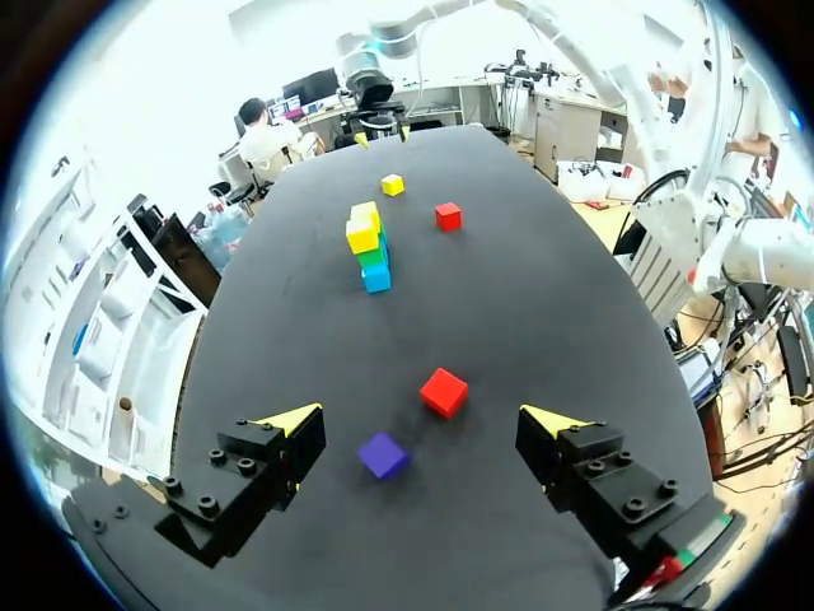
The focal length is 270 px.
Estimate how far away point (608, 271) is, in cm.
30.5
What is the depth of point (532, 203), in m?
0.418
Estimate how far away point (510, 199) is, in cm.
43.0
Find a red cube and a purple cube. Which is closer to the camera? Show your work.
Red cube: at (443, 393), depth: about 22.3 cm
Purple cube: at (383, 456), depth: about 19.5 cm
Depths: 19.5 < 22.3
Closer: purple cube
